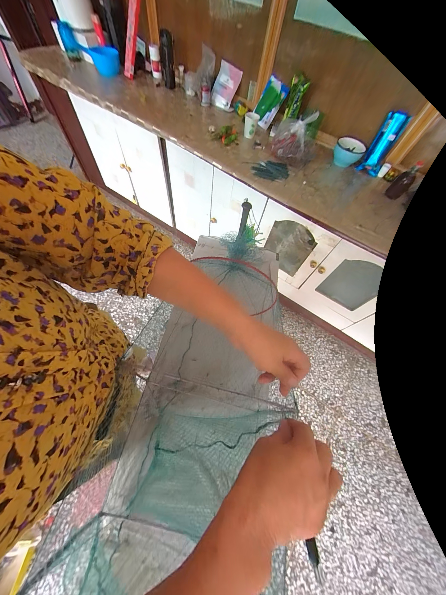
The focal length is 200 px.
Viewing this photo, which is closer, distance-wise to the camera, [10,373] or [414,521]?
[10,373]

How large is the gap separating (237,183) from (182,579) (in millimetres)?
1041

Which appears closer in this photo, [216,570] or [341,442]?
[216,570]

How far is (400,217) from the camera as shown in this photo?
831 mm

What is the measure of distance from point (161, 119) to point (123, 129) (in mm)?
210

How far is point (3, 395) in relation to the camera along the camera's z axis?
0.146 m

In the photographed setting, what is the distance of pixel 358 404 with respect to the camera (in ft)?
3.725

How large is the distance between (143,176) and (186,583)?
1527 millimetres

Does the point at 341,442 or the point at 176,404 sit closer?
the point at 176,404

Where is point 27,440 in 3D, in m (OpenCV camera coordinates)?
(-0.153, 0.112, 0.154)

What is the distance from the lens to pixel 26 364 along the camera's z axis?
0.535 ft

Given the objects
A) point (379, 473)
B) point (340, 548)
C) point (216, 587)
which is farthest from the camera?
point (379, 473)

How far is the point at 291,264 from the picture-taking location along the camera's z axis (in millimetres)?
1124

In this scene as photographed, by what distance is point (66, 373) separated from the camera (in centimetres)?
20.1

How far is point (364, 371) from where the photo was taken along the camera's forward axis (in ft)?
4.058

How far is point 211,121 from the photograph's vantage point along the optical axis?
3.311ft

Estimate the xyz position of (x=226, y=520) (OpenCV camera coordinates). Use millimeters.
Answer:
(3, 184, 162)

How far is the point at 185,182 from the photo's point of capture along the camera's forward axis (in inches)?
41.80

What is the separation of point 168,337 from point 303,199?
2.610 ft

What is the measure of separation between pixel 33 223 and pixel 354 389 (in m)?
1.511

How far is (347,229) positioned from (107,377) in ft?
2.903

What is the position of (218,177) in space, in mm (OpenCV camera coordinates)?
(-21, -563, 923)

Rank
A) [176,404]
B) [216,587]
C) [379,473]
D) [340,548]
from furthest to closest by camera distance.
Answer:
[379,473], [340,548], [176,404], [216,587]
